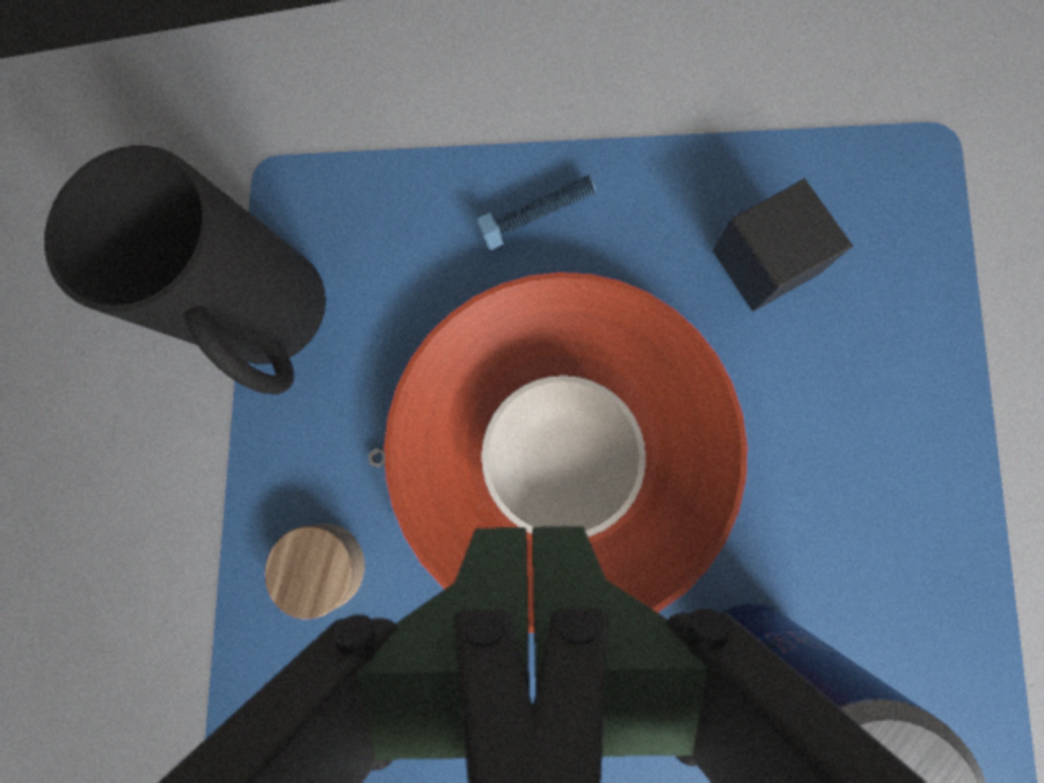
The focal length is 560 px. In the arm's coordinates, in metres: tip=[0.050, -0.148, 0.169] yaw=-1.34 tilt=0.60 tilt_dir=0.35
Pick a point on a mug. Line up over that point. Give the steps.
Mug: pixel (152, 237)
Where the gripper would land if lowered vertically: (562, 502)
Offset right in the image: about -0.204 m
Offset up in the image: about 0.140 m
Image right, in the arm's axes = (cos(yaw), sin(yaw)) = (cos(-1.34), sin(-1.34)) = (0.229, -0.973)
Image up, in the arm's axes = (-sin(yaw), cos(yaw)) = (0.973, 0.229)
Move = offset right * image right + offset up * image up = -0.204 * (0.229, -0.973) + 0.140 * (0.973, 0.229) = (0.090, 0.231) m
Target = tip + move = (0.050, -0.148) + (0.090, 0.231) = (0.140, 0.083) m
Length of the move = sqrt(0.090^2 + 0.231^2) = 0.248 m
Lined up before the move (within 0.02 m)? 0.248 >= 0.02, so no
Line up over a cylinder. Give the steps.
Cylinder: pixel (314, 570)
Where the gripper would land if lowered vertically: (562, 502)
Offset right in the image: about -0.132 m
Offset up in the image: about -0.032 m
Image right, in the arm's axes = (cos(yaw), sin(yaw)) = (cos(-1.34), sin(-1.34)) = (0.229, -0.973)
Image up, in the arm's axes = (-sin(yaw), cos(yaw)) = (0.973, 0.229)
Move = offset right * image right + offset up * image up = -0.132 * (0.229, -0.973) + (-0.032) * (0.973, 0.229) = (-0.061, 0.121) m
Target = tip + move = (0.050, -0.148) + (-0.061, 0.121) = (-0.011, -0.027) m
Length of the move = sqrt((-0.061)^2 + 0.121^2) = 0.136 m
Lined up before the move (within 0.02 m)? 0.136 >= 0.02, so no
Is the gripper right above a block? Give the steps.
Block: pixel (780, 245)
Where the gripper would land if lowered vertically: (562, 502)
Offset right in the image: about 0.112 m
Offset up in the image: about 0.124 m
Image right, in the arm's axes = (cos(yaw), sin(yaw)) = (cos(-1.34), sin(-1.34)) = (0.229, -0.973)
Image up, in the arm's axes = (-sin(yaw), cos(yaw)) = (0.973, 0.229)
Move = offset right * image right + offset up * image up = 0.112 * (0.229, -0.973) + 0.124 * (0.973, 0.229) = (0.146, -0.081) m
Target = tip + move = (0.050, -0.148) + (0.146, -0.081) = (0.196, -0.229) m
Length of the move = sqrt(0.146^2 + (-0.081)^2) = 0.167 m
Lined up (within 0.02 m)? 0.167 >= 0.02, so no
